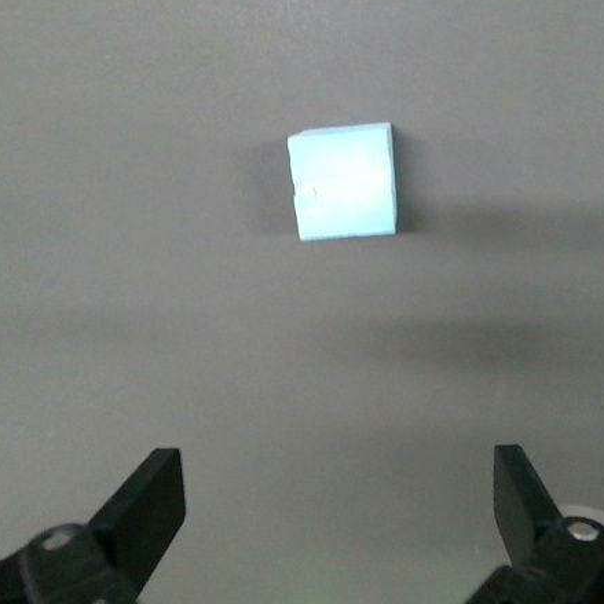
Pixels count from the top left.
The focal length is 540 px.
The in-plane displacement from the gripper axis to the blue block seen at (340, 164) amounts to 0.010m to the left and 0.117m up.
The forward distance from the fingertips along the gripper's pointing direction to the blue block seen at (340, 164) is 0.163m.
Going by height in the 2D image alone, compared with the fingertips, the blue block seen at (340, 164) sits higher.
